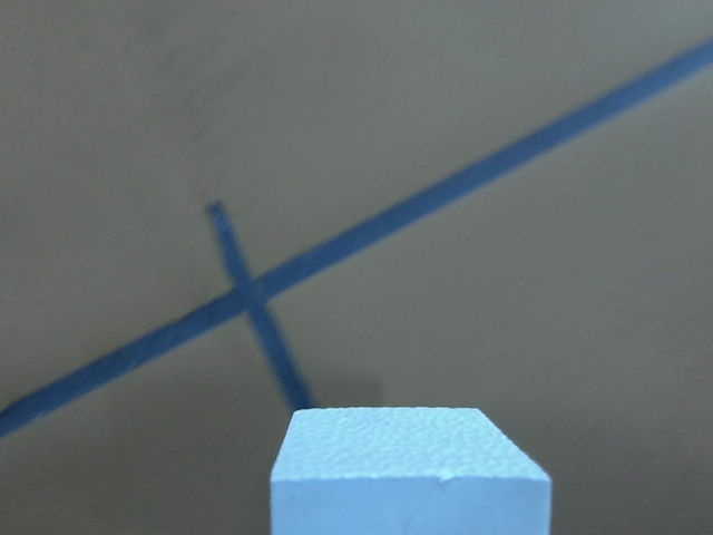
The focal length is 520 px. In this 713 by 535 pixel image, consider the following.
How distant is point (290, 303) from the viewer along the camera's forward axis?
0.686 ft

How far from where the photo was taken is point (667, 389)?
21.7 centimetres

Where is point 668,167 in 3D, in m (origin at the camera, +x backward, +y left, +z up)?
(-0.225, -0.137, 0.045)

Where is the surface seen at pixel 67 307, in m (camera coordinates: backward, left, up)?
(-0.203, 0.114, -0.015)

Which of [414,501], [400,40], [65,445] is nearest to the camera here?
[414,501]

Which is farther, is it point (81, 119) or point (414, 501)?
point (81, 119)

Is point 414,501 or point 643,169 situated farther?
point 643,169

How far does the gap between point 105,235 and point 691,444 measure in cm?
25.6

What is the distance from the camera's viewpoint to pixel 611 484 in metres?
0.212

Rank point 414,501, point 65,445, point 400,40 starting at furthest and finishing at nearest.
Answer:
1. point 400,40
2. point 65,445
3. point 414,501

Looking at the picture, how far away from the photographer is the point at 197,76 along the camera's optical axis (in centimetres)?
21.4

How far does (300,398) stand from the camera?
20.6 centimetres

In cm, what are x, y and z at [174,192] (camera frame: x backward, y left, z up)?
(-21.0, 7.4, 3.1)

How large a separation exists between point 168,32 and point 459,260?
0.502 feet

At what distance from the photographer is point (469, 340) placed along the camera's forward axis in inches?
8.39

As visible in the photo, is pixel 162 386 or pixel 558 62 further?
pixel 558 62

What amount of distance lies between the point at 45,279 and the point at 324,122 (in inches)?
5.04

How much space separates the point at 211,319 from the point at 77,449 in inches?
2.79

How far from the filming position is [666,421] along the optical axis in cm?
21.6

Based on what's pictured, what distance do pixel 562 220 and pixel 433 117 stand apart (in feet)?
0.229

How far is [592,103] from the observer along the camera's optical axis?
226 millimetres

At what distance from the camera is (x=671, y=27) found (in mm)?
231

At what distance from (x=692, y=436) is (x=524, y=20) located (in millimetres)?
192
